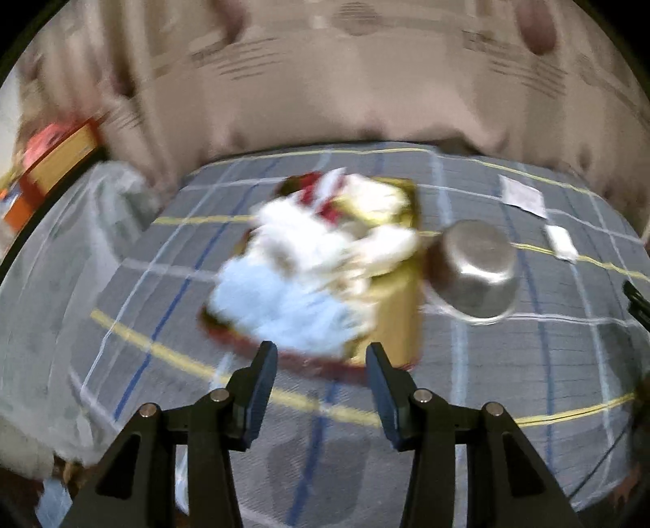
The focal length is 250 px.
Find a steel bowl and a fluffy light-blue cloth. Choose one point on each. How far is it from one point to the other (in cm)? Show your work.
Steel bowl: at (472, 273), depth ≈ 19.6 cm
Fluffy light-blue cloth: at (265, 305), depth ≈ 18.6 cm
Difference in the image plane ≈ 18.1 cm
Depth difference = 19.6 - 18.6 = 1.0 cm
Distance = √(difference in the image plane² + depth difference²) = √(18.1² + 1.0²) = 18.1 cm
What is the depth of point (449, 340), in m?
0.199
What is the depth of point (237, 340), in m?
0.183
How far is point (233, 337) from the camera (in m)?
0.183
